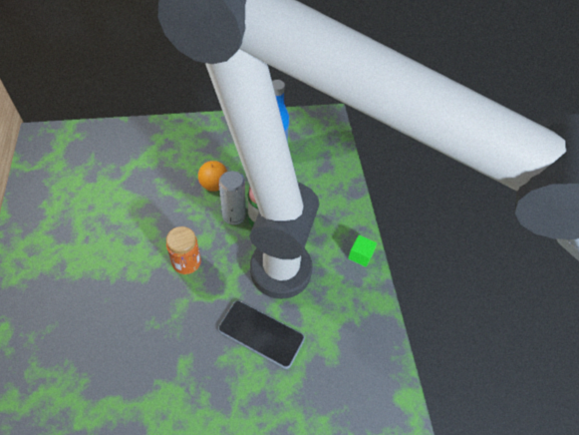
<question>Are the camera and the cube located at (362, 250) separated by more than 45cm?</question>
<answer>yes</answer>
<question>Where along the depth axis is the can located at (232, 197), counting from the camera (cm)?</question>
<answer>103.1</answer>
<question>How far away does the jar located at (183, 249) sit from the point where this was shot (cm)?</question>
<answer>96.8</answer>
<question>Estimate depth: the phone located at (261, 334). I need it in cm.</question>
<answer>97.6</answer>
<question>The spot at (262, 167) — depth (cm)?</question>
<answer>73.9</answer>
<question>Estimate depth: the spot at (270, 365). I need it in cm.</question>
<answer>95.2</answer>
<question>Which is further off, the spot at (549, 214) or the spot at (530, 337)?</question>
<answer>spot at (530, 337)</answer>
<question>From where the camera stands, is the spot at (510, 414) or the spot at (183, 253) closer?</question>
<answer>spot at (183, 253)</answer>
